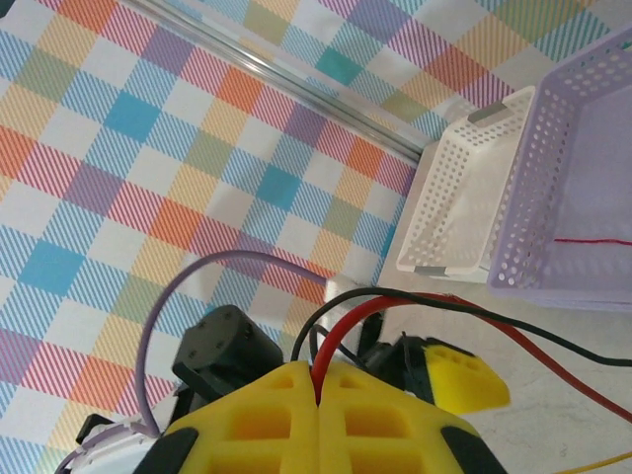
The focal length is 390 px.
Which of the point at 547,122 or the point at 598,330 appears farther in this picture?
the point at 547,122

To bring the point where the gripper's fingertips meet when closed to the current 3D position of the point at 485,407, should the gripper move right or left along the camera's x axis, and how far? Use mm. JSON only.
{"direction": "right", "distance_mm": 125}

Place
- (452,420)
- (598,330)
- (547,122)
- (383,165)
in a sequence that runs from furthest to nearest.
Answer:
(383,165), (547,122), (598,330), (452,420)

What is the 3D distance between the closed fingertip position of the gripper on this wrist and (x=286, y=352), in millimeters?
825

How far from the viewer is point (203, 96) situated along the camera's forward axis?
876 millimetres

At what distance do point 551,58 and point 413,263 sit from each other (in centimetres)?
40.0

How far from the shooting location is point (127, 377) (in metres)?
0.775

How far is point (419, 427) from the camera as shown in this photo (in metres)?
0.063

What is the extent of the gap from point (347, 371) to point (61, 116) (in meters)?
0.907

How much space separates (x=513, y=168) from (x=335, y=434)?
1.811 ft

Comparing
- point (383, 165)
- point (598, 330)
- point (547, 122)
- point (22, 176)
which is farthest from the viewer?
point (383, 165)

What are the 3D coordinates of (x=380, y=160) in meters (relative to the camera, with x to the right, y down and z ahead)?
(0.182, -0.205, 1.020)

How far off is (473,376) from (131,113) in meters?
0.826

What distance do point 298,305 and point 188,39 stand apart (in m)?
0.660

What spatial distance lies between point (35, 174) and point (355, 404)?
892mm

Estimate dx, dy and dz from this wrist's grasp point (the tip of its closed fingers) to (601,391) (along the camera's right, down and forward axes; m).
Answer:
(0.292, 0.120, 0.296)

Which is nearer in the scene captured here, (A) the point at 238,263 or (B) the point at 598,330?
(B) the point at 598,330

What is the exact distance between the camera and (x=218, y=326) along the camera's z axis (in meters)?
0.298

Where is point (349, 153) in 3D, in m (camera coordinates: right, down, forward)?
(0.096, -0.216, 0.989)

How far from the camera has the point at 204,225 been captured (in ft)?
2.794

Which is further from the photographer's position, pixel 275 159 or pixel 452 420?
pixel 275 159

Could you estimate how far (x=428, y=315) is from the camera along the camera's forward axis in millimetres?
691

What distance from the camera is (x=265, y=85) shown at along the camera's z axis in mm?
927

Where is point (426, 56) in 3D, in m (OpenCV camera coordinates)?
(0.214, -0.339, 0.718)

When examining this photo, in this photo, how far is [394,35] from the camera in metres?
0.699

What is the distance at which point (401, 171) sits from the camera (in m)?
1.037

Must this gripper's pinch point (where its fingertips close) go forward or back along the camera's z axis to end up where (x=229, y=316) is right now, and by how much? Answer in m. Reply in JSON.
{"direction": "forward", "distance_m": 0.206}
